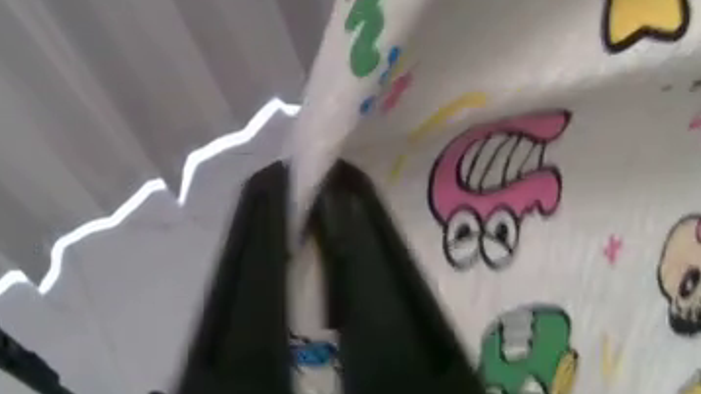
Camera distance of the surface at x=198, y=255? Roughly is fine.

1.5 metres

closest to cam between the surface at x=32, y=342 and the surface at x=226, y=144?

the surface at x=32, y=342

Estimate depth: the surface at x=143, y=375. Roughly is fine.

1.3 metres

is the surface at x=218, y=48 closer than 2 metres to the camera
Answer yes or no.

yes

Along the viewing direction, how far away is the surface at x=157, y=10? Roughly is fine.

1.4 metres

